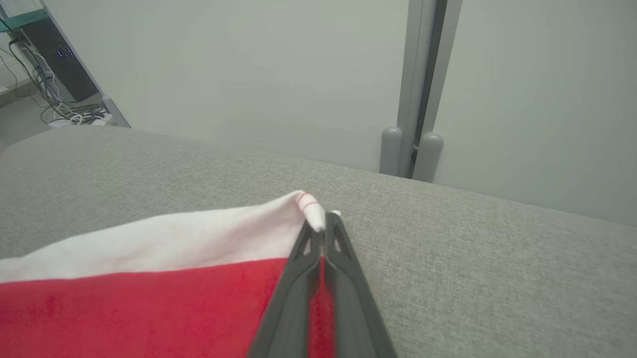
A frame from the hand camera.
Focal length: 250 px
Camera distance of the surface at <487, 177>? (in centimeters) Depth: 46.5 centimeters.
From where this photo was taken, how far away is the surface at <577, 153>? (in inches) Depth: 14.6 inches.
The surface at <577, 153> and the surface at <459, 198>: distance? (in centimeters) 35.8 centimeters or so.
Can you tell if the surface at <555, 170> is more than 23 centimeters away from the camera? yes
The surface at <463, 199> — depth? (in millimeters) Approximately 176 millimeters.
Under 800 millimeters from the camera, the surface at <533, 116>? yes
